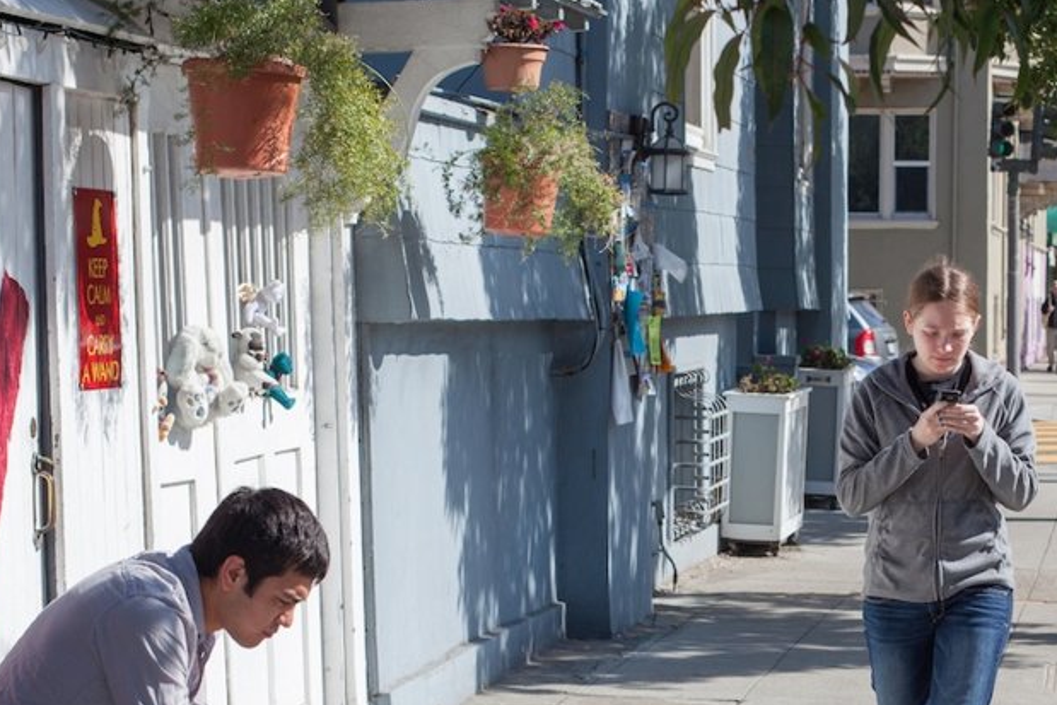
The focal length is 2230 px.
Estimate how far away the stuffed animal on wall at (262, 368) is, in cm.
758.2
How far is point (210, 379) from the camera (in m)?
7.08
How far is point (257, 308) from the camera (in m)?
7.68
